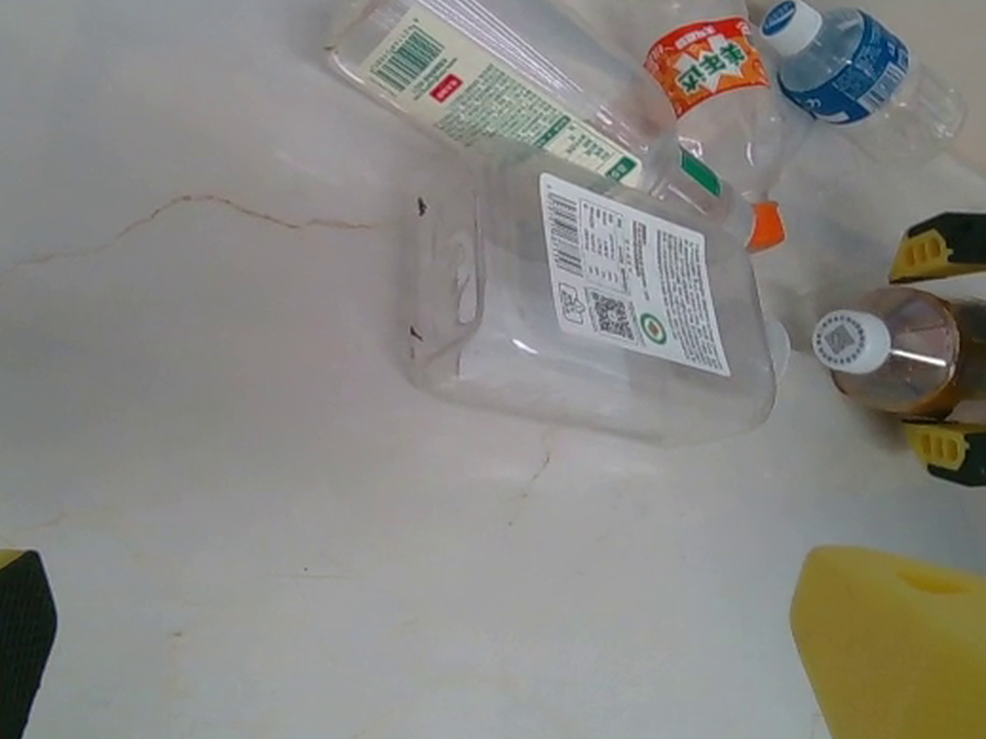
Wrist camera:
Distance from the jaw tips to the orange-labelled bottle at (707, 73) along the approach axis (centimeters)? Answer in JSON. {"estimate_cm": 30.7}
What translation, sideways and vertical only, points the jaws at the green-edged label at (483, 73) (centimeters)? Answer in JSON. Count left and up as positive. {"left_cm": -2.3, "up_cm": 3.4}
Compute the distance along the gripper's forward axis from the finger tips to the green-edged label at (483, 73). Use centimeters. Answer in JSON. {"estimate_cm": 19.8}
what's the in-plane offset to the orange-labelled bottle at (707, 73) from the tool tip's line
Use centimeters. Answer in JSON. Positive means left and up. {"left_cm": -14.2, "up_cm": 1.9}
